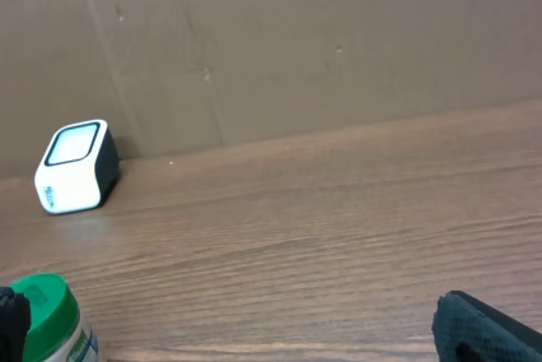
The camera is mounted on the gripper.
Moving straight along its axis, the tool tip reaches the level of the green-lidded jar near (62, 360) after 11.4 centimeters.
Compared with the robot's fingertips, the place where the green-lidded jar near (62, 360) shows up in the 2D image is lower.
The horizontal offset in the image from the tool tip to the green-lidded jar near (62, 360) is 11.4 centimeters to the left.
